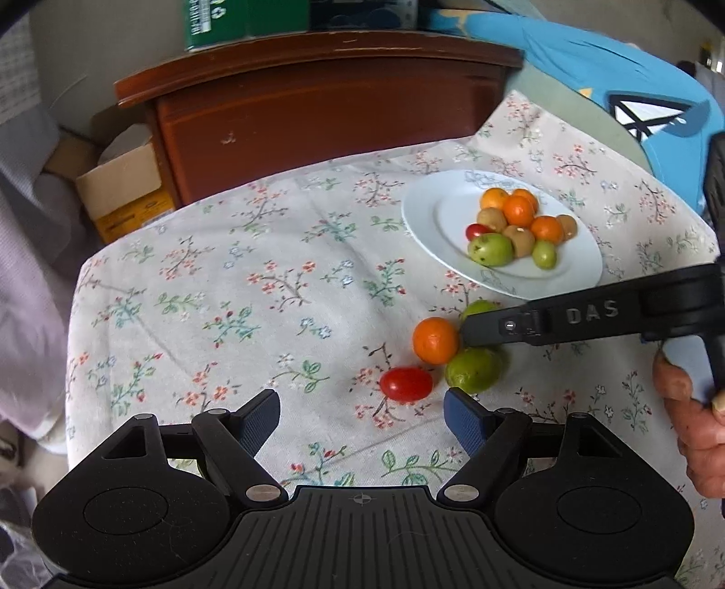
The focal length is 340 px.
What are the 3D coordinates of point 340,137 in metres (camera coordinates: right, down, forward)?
(-0.027, -0.200, 0.349)

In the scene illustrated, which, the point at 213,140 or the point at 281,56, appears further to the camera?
the point at 213,140

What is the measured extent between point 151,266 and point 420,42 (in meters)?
0.36

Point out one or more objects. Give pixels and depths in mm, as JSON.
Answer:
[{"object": "cherry tomato", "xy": [406, 384], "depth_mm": 187}, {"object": "dark wooden cabinet", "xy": [317, 113], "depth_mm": 314}, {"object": "floral tablecloth", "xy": [226, 295], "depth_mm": 250}, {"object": "open cardboard box", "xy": [122, 185], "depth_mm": 350}]

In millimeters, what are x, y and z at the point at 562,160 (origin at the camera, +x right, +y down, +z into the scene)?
(257, -198, 352)

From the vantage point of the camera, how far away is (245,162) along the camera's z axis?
12.50 inches

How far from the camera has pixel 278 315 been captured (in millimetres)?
238

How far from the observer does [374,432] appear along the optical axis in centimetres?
18.3

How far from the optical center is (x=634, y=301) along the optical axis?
0.293ft

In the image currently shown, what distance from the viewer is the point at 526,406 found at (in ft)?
0.62

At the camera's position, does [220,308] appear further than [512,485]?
Yes

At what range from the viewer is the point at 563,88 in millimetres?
312

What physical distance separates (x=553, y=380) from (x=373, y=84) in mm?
340

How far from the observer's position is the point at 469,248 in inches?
10.23

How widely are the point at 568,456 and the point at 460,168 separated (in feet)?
1.29

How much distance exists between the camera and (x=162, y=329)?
0.23m

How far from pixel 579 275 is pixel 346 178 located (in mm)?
253

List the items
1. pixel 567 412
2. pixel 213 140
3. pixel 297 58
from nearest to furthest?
pixel 567 412
pixel 297 58
pixel 213 140
